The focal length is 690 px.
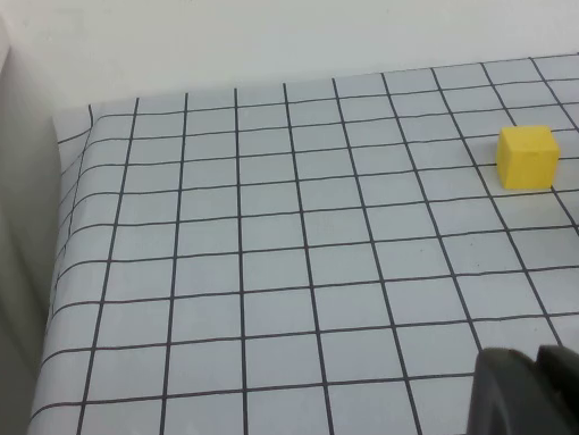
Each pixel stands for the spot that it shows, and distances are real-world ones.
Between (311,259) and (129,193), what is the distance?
0.567 feet

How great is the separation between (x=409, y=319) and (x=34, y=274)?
526mm

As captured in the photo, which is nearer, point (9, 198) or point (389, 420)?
point (389, 420)

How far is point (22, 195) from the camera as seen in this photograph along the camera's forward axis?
0.763 meters

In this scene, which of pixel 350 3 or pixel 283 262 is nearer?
pixel 283 262

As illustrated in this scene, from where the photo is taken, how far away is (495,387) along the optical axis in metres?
0.101

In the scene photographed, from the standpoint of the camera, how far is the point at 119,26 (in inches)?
25.80

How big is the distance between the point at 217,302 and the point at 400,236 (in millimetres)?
149

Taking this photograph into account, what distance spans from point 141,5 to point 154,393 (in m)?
0.383

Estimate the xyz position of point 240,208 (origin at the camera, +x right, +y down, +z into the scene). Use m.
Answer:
(-0.040, -0.007, 0.558)

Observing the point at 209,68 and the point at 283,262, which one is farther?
the point at 209,68

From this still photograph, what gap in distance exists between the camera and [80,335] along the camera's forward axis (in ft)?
1.514

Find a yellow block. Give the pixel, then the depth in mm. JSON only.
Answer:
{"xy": [527, 156], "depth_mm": 541}

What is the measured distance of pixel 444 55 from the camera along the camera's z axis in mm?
715

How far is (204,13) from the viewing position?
0.656m

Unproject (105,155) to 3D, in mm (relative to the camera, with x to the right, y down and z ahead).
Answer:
(-167, -57, 623)

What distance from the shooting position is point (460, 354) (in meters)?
0.440

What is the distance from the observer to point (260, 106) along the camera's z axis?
2.229 feet
